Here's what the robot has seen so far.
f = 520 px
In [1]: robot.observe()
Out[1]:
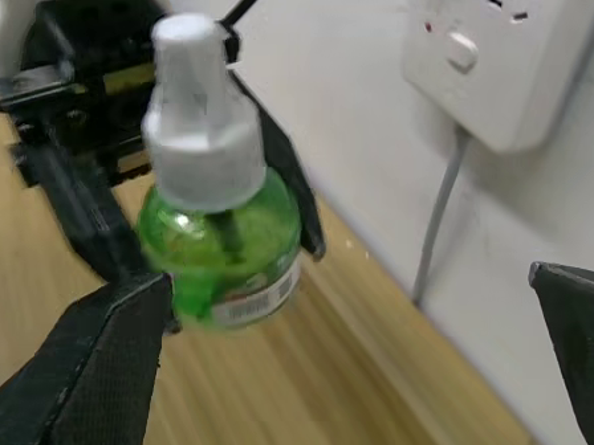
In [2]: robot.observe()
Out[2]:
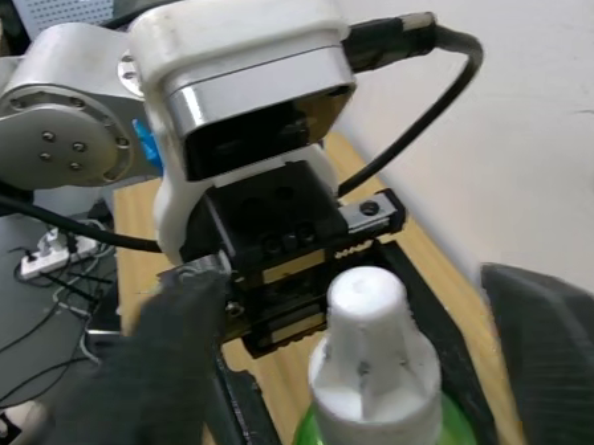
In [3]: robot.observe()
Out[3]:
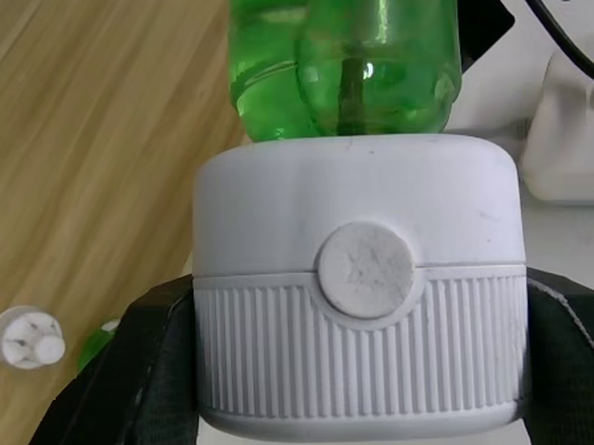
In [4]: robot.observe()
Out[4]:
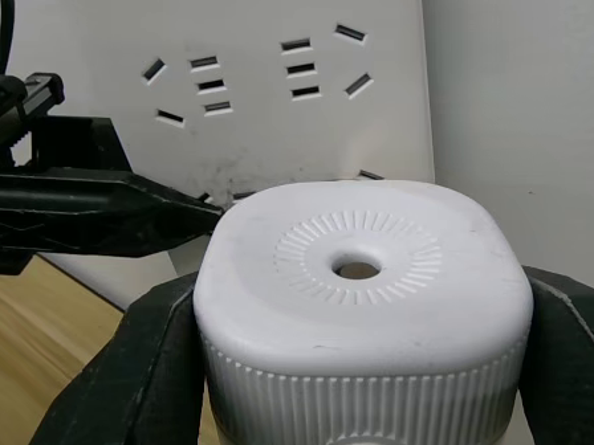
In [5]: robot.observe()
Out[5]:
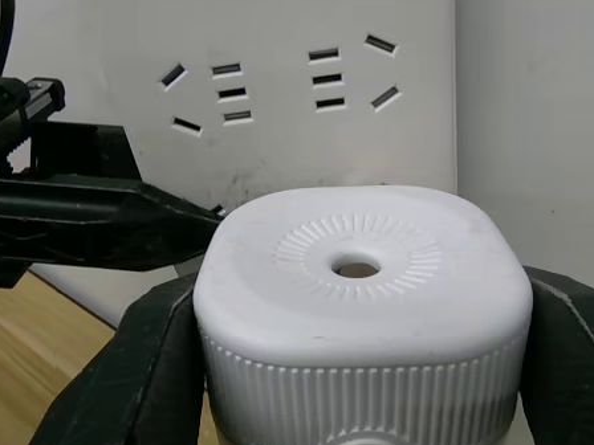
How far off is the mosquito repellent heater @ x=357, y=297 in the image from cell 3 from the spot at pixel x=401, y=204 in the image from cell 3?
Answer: About 1.5 centimetres apart.
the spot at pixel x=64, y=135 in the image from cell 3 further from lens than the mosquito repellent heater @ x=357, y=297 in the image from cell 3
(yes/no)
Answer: yes
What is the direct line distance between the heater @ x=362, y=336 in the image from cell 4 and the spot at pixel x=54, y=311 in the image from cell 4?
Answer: My estimate is 47.0 centimetres.
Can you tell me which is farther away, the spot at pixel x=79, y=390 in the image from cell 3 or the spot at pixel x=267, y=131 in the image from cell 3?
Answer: It's the spot at pixel x=267, y=131 in the image from cell 3.
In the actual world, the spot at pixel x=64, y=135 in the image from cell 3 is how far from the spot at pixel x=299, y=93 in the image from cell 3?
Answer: My estimate is 21.3 centimetres.
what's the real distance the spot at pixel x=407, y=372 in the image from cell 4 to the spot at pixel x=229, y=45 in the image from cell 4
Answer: Approximately 9.5 centimetres.
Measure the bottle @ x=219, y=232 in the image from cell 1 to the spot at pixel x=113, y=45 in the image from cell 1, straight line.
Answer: The distance is about 6.6 centimetres.
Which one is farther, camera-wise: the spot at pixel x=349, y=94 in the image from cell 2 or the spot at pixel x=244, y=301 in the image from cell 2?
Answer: The farther one is the spot at pixel x=244, y=301 in the image from cell 2.
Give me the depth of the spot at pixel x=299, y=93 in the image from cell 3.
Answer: I'd estimate 9.4 centimetres.
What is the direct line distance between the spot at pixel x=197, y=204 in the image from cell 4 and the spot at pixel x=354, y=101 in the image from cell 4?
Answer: Roughly 5.2 centimetres in a straight line.
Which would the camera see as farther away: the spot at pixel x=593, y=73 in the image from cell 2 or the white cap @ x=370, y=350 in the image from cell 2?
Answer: The farther one is the spot at pixel x=593, y=73 in the image from cell 2.
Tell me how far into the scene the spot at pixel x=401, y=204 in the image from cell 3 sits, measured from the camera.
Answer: Estimated at 7.3 centimetres.
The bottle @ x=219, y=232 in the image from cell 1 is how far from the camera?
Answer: 12.4 centimetres from the camera.
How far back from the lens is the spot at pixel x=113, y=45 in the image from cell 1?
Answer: It's about 14.7 centimetres away.
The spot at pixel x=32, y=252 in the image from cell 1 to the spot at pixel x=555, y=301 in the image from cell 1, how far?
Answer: The distance is about 40.7 centimetres.
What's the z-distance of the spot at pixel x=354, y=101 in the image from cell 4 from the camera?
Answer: 14.0 centimetres from the camera.
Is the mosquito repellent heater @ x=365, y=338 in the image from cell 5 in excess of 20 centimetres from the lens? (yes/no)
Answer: no
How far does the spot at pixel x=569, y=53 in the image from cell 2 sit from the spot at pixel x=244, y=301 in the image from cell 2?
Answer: It's about 21.8 centimetres.
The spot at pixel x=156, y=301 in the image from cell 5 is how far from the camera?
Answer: 8.4 centimetres.
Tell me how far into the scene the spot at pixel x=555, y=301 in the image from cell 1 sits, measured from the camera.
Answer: Roughly 9.4 centimetres from the viewpoint.
